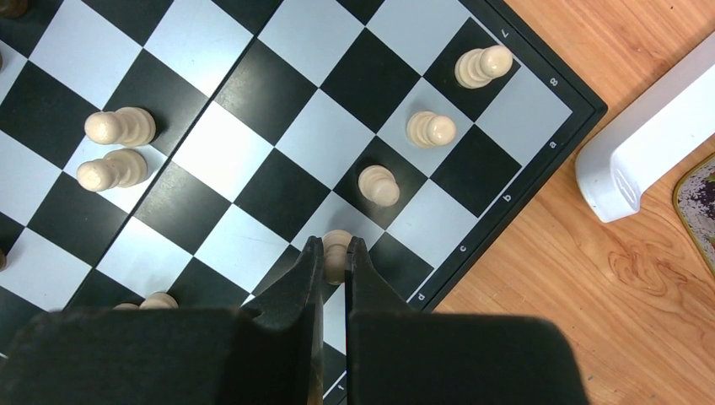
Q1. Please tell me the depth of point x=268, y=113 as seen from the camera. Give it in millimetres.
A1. 155 mm

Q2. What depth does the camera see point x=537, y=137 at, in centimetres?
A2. 16.6 cm

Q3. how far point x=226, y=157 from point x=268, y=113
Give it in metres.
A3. 0.027 m

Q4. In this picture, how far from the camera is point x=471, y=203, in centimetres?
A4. 17.0 cm

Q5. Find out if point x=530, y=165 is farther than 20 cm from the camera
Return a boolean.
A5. false

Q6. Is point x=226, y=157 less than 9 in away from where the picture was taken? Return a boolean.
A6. true

